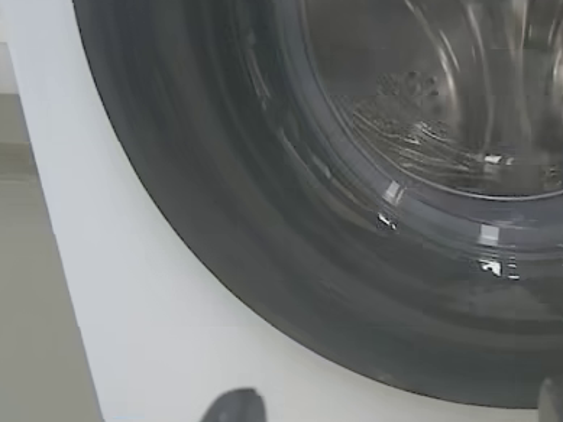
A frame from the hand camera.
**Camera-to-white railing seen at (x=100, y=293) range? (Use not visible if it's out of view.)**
not visible

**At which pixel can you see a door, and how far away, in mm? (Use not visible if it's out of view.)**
(x=175, y=132), 423 mm

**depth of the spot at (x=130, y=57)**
410 mm.

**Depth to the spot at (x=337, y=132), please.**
457 mm.

